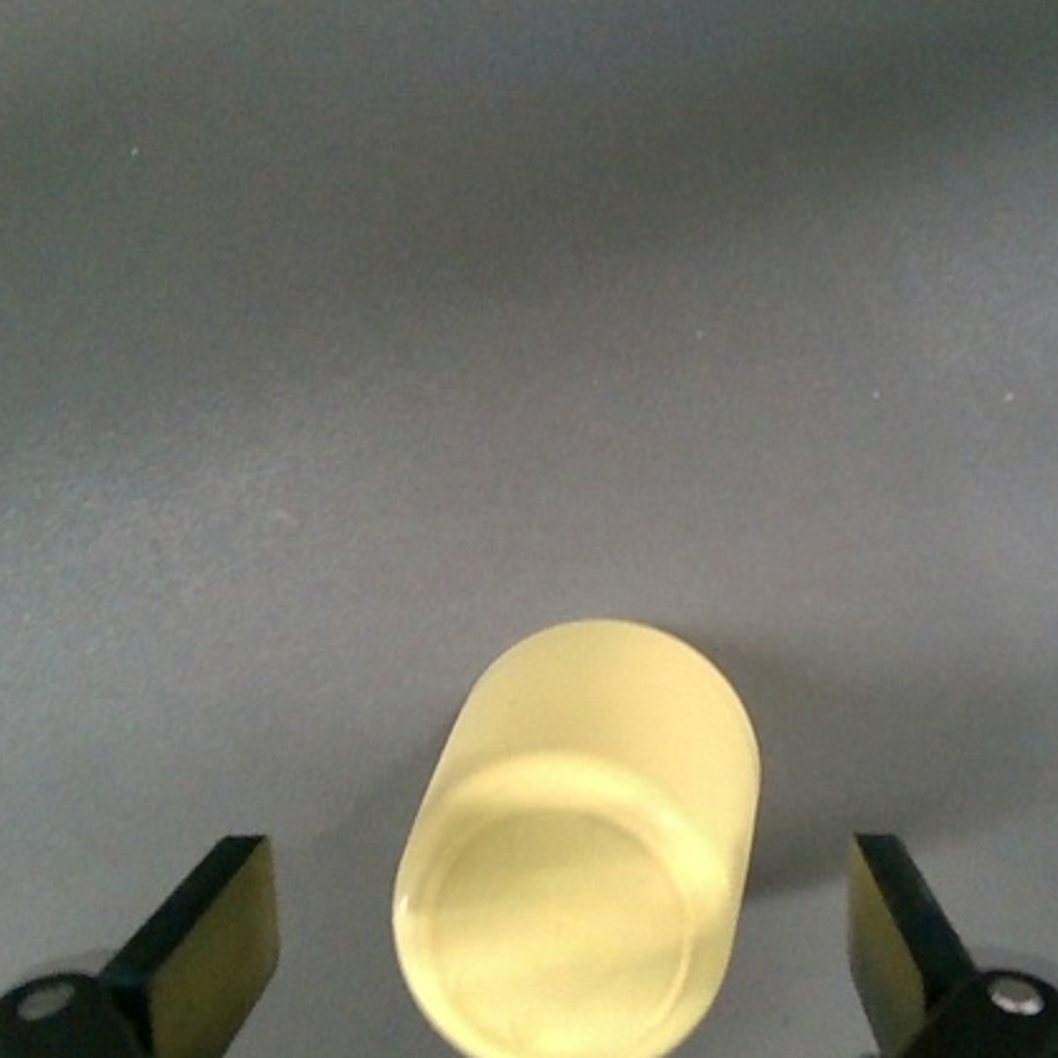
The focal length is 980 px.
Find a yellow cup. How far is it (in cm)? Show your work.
Pixel: (580, 887)
Edge pixels: (422, 801), (739, 906)
Span in the image = sqrt((739 - 422)^2 + (906 - 801)^2) = 334 px
Physical span: about 5.8 cm
Depth = focal length * physical span / span in the image = 980 * 5.8 / 334 = 17.0 cm
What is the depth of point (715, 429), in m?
0.23
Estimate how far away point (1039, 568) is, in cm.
23.1
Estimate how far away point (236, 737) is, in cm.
24.4
